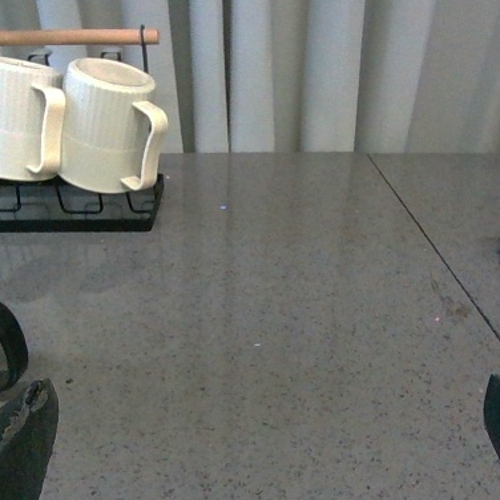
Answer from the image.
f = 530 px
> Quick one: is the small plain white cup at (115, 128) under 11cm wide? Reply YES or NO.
YES
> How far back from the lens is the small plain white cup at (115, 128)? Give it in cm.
Somewhere near 44.2cm.
